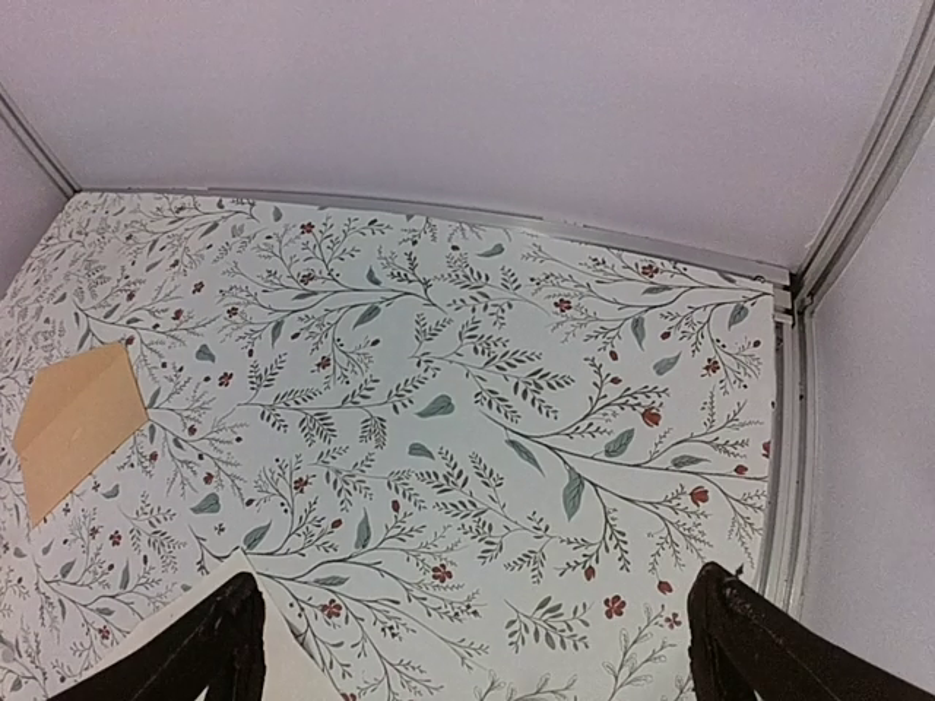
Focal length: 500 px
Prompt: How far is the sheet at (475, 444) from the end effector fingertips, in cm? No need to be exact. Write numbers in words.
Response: twenty-nine centimetres

